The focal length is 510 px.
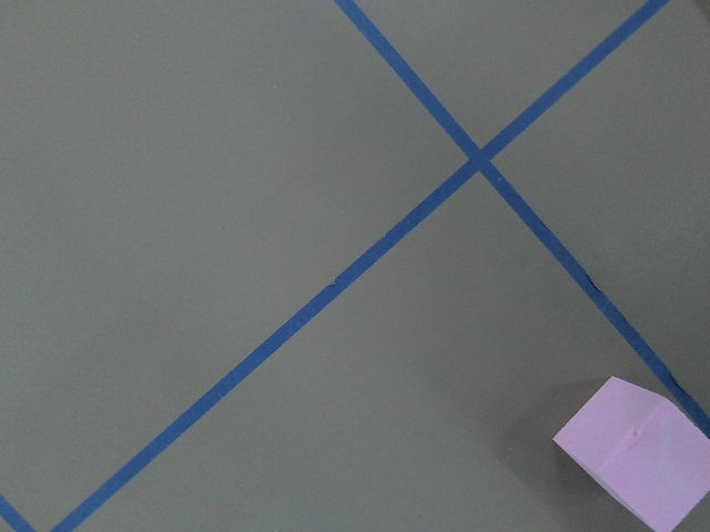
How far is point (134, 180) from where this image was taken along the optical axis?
34.7cm

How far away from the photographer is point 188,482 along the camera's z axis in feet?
1.161

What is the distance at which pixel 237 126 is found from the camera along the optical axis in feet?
1.146

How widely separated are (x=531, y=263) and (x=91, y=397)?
31.7cm

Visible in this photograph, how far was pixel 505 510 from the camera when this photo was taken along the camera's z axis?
1.199 ft

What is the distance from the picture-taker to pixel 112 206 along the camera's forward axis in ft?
1.137

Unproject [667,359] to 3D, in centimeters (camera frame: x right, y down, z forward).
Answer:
(22.4, 6.6, 36.9)

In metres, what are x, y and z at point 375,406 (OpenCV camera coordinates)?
(0.014, 0.096, 0.359)

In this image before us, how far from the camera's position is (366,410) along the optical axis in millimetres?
359

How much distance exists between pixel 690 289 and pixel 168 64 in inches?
15.66

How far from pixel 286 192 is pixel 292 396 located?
14.1 cm

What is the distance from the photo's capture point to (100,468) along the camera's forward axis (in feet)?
1.150

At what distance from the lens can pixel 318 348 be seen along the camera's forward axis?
35.6 centimetres

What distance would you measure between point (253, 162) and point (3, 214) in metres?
0.170

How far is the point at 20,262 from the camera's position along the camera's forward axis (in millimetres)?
344

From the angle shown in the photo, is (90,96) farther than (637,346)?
No

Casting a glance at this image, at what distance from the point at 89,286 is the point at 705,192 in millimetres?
436

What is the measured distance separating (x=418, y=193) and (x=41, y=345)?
0.906 ft

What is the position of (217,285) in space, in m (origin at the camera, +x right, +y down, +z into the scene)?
(-0.093, 0.012, 0.351)
